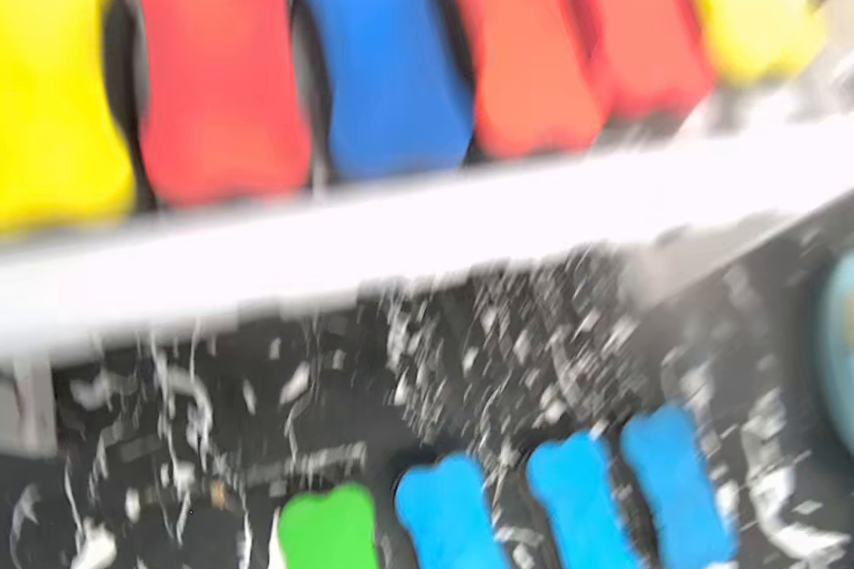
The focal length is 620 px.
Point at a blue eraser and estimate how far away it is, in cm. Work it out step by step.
Position in the image: (442, 505)
Opposite edges: (420, 566), (497, 541)
Size in the image = sqrt((497 - 420)^2 + (566 - 541)^2) = 81 px
Actual size: about 3.3 cm
Distance from the camera = focal length * actual size / size in the image = 620 * 3.3 / 81 = 25.3 cm
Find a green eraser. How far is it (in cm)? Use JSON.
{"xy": [325, 525], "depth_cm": 25.0}
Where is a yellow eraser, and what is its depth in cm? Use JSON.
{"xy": [30, 167], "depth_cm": 13.3}
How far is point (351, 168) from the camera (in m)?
0.15
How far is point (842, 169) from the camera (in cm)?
19.5
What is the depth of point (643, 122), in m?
0.18
